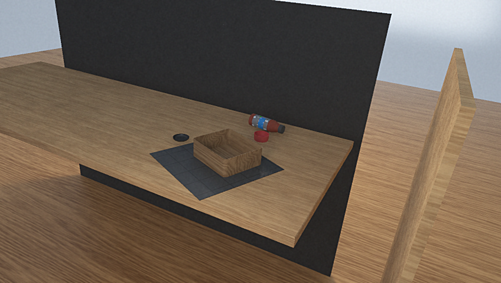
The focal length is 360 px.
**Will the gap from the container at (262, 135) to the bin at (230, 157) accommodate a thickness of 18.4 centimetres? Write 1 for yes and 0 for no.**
0

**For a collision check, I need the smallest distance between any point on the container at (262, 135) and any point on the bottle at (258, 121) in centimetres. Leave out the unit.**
3.2

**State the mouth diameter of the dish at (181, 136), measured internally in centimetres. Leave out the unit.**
4.8

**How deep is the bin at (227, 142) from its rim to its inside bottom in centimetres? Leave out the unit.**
5.3

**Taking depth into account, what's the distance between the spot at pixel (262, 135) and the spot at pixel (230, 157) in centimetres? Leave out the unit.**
19.0

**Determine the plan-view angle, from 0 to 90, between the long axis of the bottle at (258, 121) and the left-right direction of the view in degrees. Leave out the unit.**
35

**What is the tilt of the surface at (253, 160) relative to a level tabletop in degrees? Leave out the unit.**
90

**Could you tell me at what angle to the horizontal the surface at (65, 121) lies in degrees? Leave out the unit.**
0

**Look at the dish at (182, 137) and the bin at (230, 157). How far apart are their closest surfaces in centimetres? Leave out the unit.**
8.3

